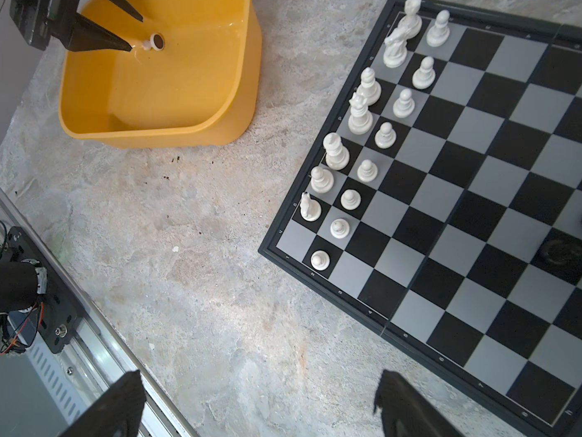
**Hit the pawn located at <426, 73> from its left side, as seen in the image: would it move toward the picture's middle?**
no

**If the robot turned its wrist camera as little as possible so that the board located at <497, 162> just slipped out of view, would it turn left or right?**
left

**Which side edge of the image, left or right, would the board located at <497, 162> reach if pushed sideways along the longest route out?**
left

